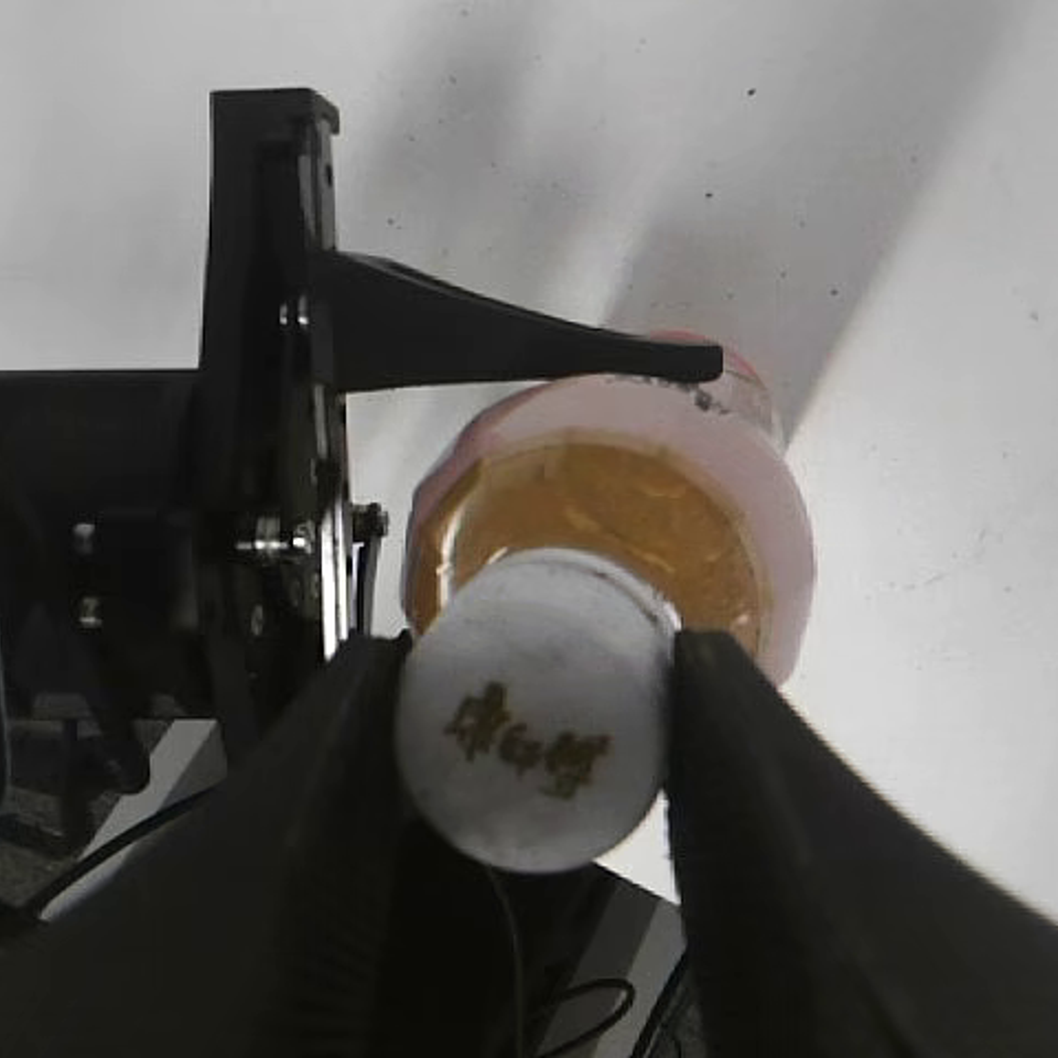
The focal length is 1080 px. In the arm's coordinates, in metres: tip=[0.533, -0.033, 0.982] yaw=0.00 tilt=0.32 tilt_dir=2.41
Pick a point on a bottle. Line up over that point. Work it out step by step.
Bottle: at (611, 512)
Spot straight below the gripper: (539, 715)
Offset right in the image ≈ 0.006 m
Offset up in the image ≈ 0.021 m
Image right, in the arm's axes = (cos(yaw), sin(yaw)) = (cos(0.00), sin(0.00)) = (1.000, 0.000)
Image up, in the arm's axes = (-sin(yaw), cos(yaw)) = (0.000, 1.000)
Move = offset right * image right + offset up * image up = 0.006 * (1.000, 0.000) + 0.021 * (0.000, 1.000) = (0.006, 0.021) m
Goal = tip + move = (0.533, -0.033) + (0.006, 0.021) = (0.539, -0.012) m
Length of the move = sqrt(0.006^2 + 0.021^2) = 0.022 m
Lined up already (within 0.02 m)? 0.022 >= 0.02, so no
